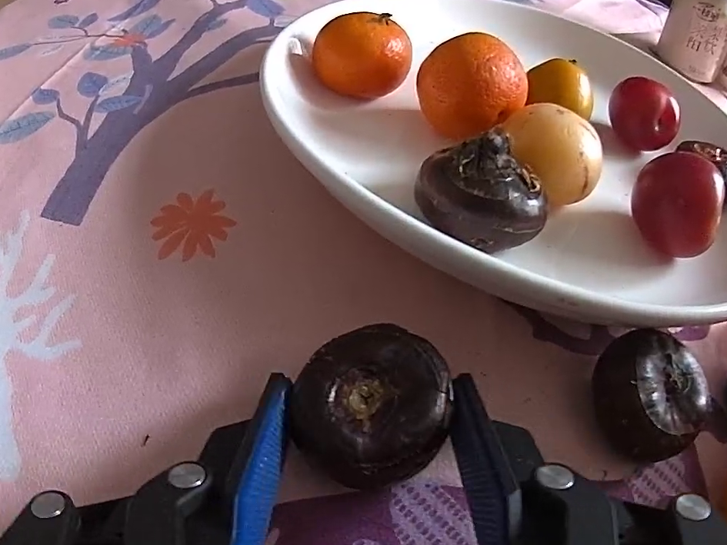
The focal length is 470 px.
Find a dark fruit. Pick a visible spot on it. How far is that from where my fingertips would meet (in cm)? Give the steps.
Where the fingertips would meet: pixel (367, 394), depth ≈ 13.1 cm
Dark fruit: pixel (368, 402), depth ≈ 10.8 cm
Forward = object depth - fingertip depth = 10.8 - 13.1 = -2.3 cm
Right of the fingertips ≈ 0.0 cm
Down from the fingertips ≈ -0.4 cm
Straight-line distance = √(forward² + right² + down²) = √((-2.3)² + 0.0² + (-0.4)²) = 2.3 cm
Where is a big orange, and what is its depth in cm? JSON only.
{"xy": [471, 83], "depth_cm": 16.8}
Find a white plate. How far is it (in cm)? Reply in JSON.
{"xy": [591, 267], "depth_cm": 15.7}
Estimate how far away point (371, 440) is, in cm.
10.3
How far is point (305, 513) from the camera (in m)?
0.108
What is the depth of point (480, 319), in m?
0.150
